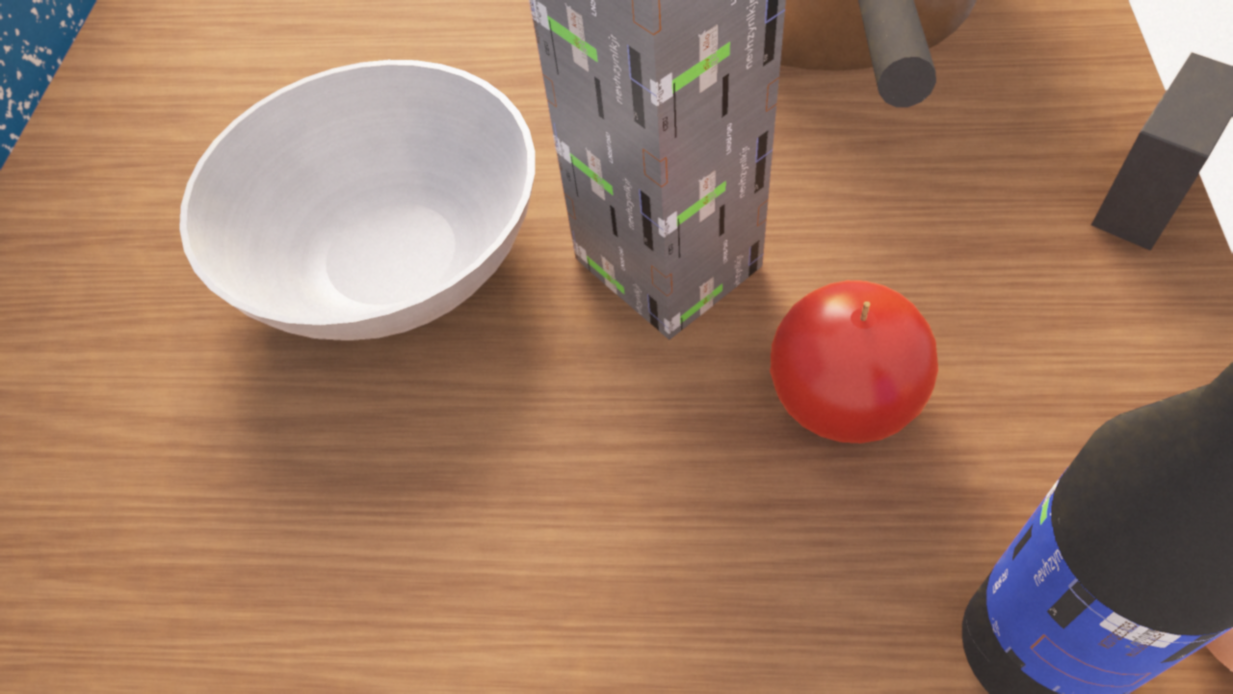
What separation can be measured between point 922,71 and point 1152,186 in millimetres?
168

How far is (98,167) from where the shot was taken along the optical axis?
0.564 m

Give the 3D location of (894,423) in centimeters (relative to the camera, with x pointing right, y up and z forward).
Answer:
(11.6, -3.2, 38.6)

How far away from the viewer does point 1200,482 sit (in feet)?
0.727

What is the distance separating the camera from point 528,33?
0.604 meters

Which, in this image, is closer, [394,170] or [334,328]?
[334,328]

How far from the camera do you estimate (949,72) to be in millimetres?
553

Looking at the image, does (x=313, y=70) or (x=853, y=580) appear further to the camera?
(x=313, y=70)

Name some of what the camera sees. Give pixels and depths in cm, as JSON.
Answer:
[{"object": "box", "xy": [1169, 151], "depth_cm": 42.4}]

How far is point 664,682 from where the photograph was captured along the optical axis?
371mm

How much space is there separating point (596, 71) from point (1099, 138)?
12.57 inches

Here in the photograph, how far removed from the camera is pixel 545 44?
0.374 metres

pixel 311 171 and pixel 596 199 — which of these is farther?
pixel 311 171

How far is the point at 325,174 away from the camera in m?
0.520

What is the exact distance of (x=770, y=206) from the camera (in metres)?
0.506

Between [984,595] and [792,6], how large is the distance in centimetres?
34.4

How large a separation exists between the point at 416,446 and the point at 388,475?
0.73 inches

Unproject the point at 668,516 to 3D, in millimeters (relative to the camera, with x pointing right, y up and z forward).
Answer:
(23, -75, 410)
